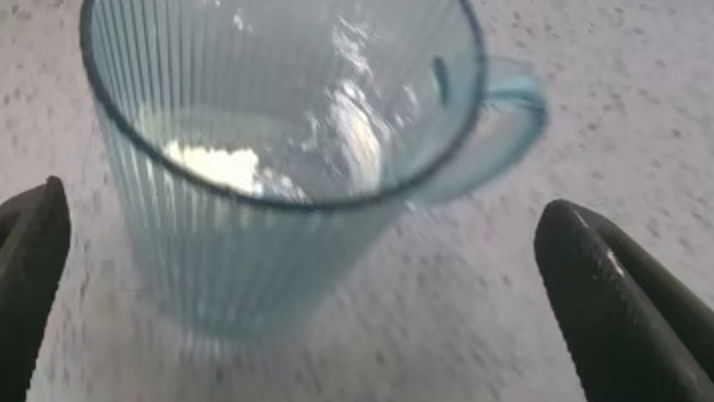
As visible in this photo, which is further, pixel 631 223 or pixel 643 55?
pixel 643 55

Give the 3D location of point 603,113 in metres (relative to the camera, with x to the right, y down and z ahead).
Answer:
(0.104, -0.037, 0.305)

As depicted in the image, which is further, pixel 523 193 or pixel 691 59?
pixel 691 59

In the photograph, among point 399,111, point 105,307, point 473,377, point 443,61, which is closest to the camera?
point 443,61

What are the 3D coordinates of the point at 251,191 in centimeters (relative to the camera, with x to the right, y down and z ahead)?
(-3.9, -0.4, 23.4)

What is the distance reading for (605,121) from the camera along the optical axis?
303 mm

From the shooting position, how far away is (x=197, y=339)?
0.679 feet

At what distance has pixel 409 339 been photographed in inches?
8.99

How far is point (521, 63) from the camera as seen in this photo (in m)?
0.308

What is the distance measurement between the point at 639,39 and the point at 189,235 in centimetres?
27.2

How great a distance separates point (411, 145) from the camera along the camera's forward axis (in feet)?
0.550

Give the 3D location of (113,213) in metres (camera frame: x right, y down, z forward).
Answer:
(-0.086, 0.004, 0.220)

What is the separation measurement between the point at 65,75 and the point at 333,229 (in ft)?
0.548

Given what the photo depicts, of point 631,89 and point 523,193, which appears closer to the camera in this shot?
point 523,193

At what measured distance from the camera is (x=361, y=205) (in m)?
0.121

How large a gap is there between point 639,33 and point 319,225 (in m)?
0.268

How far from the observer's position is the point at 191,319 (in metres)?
0.202

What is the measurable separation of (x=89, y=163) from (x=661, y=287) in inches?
7.46

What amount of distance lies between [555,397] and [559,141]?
11.0 centimetres

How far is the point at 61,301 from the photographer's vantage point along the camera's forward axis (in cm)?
20.0

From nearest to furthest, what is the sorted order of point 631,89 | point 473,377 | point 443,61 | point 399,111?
point 443,61 → point 399,111 → point 473,377 → point 631,89

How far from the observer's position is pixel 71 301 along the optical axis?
20.1 centimetres

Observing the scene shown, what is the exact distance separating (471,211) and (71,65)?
0.166 metres
